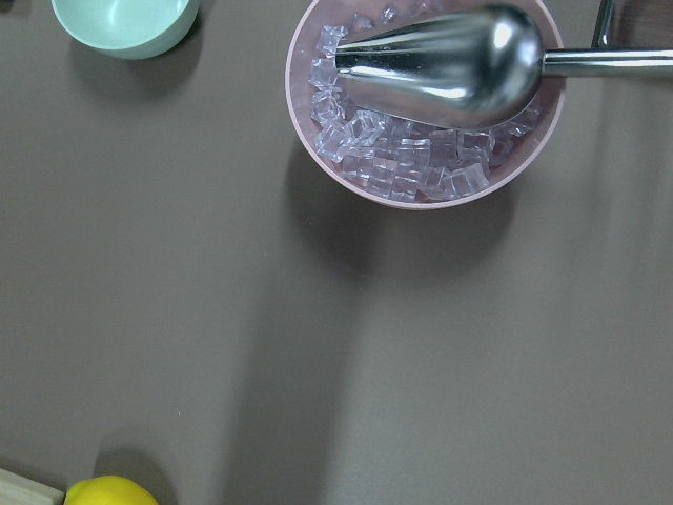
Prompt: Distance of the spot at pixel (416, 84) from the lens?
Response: Approximately 34.4 cm

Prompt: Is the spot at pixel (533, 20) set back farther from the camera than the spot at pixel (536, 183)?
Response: Nope

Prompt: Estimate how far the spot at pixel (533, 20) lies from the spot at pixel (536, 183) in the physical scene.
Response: Approximately 13.3 cm

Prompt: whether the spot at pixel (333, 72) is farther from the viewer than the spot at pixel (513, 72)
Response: Yep

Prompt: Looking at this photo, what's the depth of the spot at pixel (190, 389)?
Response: Approximately 42.0 cm

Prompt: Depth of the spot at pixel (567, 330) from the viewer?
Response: Approximately 40.1 cm

